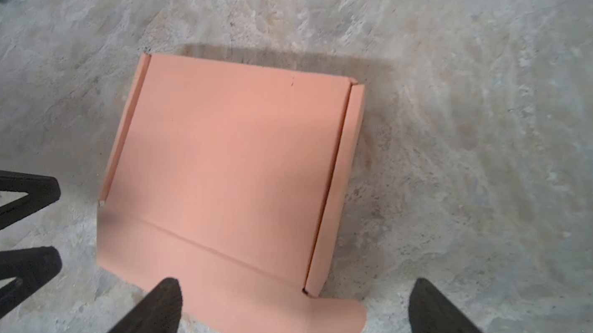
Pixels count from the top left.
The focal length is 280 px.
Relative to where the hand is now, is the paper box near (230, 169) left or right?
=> left
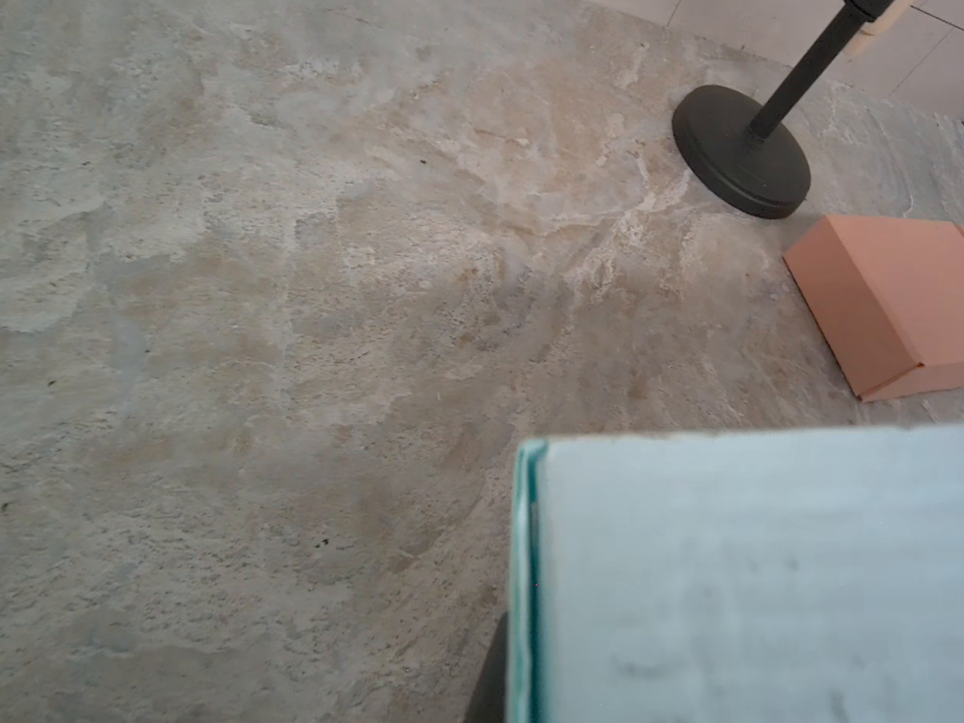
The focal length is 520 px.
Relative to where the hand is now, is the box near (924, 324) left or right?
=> right
